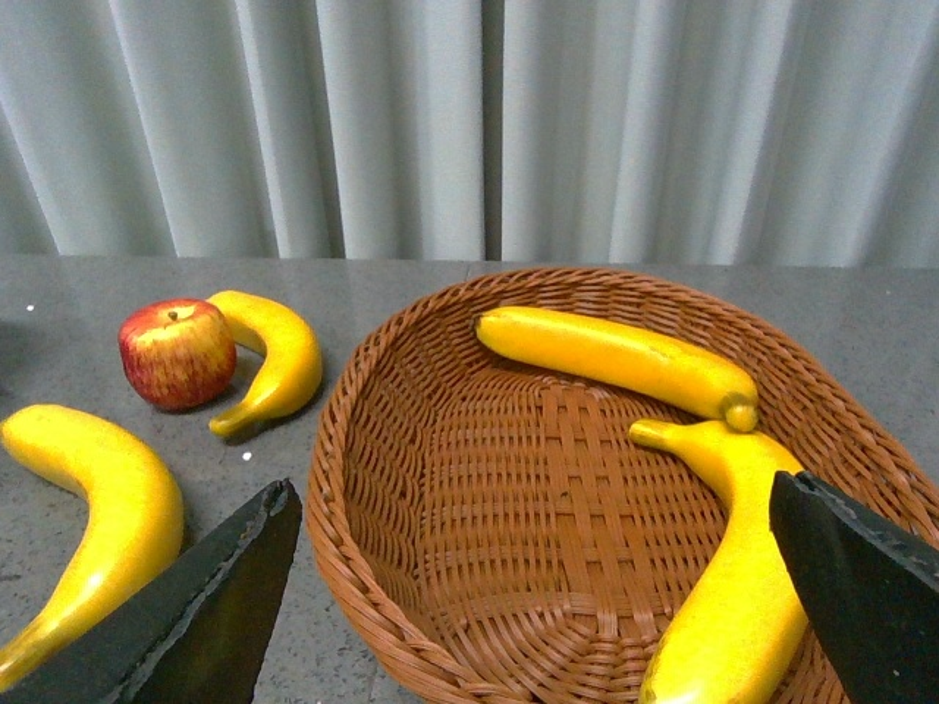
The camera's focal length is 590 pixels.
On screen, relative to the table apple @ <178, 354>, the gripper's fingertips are lower.
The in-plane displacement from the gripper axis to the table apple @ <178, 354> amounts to 19 centimetres to the left and 11 centimetres down.
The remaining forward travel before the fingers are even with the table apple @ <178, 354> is 24 centimetres.
